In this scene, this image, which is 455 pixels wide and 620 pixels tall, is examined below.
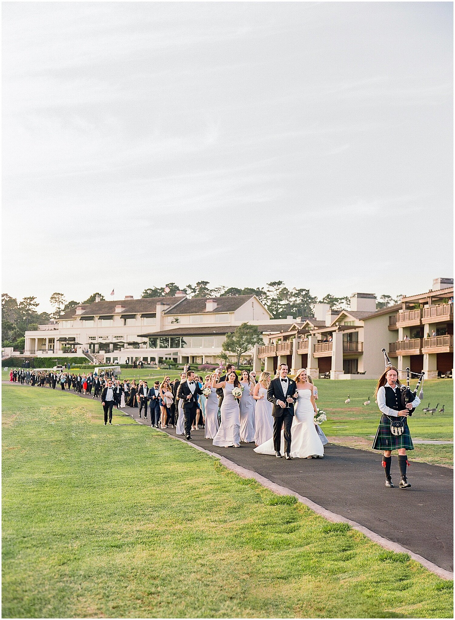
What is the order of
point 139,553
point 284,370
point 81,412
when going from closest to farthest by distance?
point 139,553, point 284,370, point 81,412

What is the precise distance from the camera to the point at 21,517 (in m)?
8.03

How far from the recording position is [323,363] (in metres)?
63.0

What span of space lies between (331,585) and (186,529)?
7.09 feet

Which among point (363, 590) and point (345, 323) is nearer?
point (363, 590)

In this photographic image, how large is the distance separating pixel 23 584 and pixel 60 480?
5.87m

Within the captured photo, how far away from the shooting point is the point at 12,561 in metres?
6.04

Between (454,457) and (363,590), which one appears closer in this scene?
(363,590)

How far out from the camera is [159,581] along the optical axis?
5699 mm

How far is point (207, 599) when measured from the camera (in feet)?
17.5

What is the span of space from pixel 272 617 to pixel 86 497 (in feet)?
16.2

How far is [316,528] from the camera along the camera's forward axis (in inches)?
293

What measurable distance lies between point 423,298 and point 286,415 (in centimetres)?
4185

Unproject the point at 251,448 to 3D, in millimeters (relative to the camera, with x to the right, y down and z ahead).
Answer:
(599, 3396, 16422)

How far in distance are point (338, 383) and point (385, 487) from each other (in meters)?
40.6

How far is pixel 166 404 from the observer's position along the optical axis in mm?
24328

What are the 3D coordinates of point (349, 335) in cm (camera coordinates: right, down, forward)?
(1082, 229, 5922)

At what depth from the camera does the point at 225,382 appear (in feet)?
56.0

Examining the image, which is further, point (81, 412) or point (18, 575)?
point (81, 412)

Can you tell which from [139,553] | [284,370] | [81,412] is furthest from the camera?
[81,412]

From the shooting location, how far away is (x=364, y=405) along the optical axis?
36.0 m

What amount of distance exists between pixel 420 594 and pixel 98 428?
732 inches

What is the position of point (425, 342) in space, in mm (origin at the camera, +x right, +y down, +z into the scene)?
(14732, 2405, 49844)
